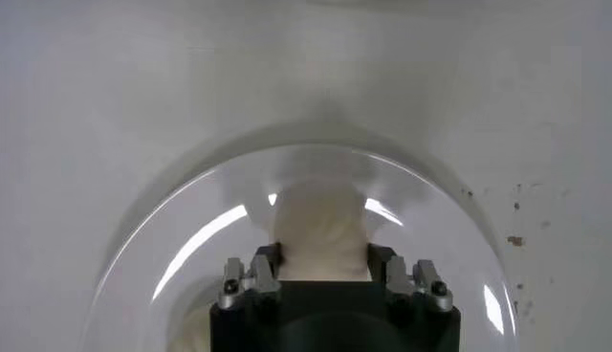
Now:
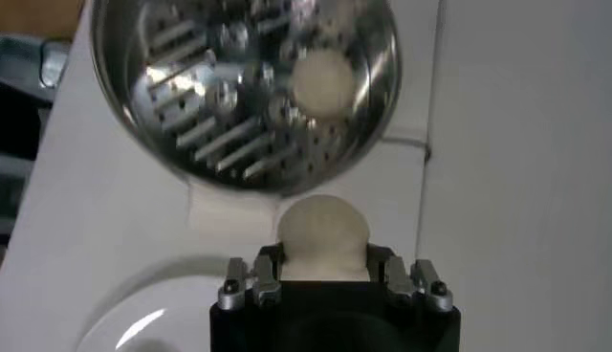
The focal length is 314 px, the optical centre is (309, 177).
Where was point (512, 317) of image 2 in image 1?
out of view
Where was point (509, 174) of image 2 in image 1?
out of view
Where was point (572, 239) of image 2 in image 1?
out of view
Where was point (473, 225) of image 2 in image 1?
out of view
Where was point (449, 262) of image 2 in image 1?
out of view
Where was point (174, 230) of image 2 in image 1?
[225, 77]
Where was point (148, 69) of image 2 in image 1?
out of view
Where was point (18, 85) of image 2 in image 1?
out of view
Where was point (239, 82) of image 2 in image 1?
out of view
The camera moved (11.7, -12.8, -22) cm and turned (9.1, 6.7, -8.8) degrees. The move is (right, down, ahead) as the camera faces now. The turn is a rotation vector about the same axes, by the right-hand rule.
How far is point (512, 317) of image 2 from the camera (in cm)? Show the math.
Same point in image 1: out of view, so can't triangulate
Depth ≈ 56.6 cm
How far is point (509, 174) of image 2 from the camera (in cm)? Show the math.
Same point in image 1: out of view, so can't triangulate
Depth ≈ 60.1 cm
